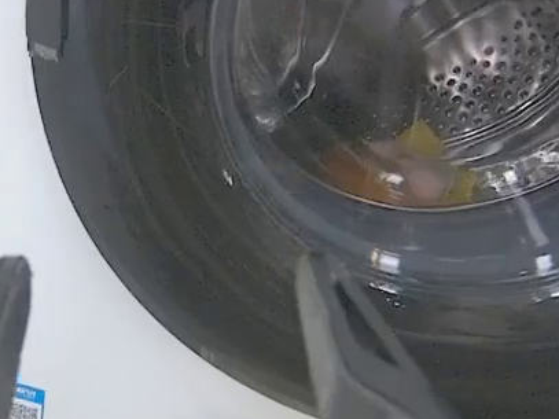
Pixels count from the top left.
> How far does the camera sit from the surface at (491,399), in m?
Roughly 0.443 m.
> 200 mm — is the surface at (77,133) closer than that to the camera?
No
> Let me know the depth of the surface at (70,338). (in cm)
Its depth is about 50.5 cm.
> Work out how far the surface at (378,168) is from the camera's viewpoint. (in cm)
The surface at (378,168) sits about 46.5 cm away.
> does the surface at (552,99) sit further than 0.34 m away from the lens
Yes
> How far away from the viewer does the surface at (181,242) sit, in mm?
420 mm from the camera.
